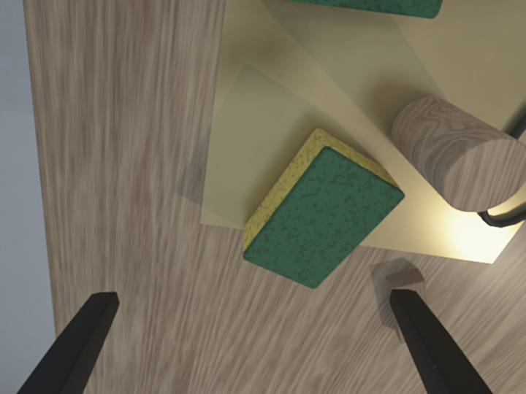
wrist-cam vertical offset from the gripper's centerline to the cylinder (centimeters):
up 1.7
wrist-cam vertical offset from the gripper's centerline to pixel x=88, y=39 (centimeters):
up 6.3
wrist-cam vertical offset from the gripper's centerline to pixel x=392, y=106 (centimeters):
up 2.3
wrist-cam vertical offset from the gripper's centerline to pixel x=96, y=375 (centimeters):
down 28.3
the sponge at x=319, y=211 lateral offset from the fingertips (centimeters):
right 4.2
